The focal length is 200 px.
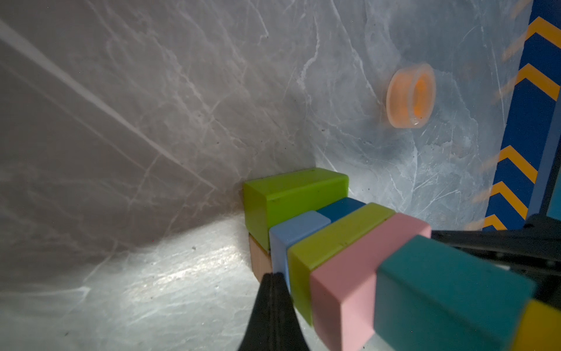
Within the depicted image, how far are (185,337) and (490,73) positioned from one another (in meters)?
0.498

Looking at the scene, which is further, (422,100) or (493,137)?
(493,137)

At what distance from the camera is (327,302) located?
6.7 cm

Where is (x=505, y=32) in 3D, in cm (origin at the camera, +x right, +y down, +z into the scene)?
(36.9, -20.6, 31.1)

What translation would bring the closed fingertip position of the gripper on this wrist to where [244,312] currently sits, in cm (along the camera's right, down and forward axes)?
(-1.9, 4.1, 4.4)

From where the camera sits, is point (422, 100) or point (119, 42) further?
point (422, 100)

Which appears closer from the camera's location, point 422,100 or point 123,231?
point 123,231

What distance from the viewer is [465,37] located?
9.49 inches

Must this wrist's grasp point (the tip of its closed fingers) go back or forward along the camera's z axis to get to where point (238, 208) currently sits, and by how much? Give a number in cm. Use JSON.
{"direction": "forward", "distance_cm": 2.7}

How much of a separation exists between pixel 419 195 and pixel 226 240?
25.3 centimetres

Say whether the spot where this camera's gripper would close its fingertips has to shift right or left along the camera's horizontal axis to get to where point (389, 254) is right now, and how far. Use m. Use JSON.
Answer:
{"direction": "right", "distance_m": 0.045}

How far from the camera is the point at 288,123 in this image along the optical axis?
0.425 ft

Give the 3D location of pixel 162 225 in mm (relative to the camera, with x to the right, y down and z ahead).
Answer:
(-57, 26, 101)

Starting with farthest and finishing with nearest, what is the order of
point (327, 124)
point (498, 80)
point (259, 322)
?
point (498, 80) → point (327, 124) → point (259, 322)

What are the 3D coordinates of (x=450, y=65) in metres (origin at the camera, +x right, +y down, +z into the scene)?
(0.213, -0.119, 0.235)

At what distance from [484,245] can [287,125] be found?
12.0 cm

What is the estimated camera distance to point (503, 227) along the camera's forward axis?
0.502 meters

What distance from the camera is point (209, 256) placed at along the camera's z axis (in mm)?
117

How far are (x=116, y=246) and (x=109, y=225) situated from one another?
0.42 inches

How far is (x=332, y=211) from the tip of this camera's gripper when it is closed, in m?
0.048

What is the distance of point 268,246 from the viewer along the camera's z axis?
10.2cm

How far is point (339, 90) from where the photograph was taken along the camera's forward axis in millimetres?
148

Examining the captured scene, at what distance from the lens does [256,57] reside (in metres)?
0.110

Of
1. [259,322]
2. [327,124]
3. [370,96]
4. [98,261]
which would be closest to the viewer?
[259,322]

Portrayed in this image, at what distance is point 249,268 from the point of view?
134mm

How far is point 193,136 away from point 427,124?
0.850 feet
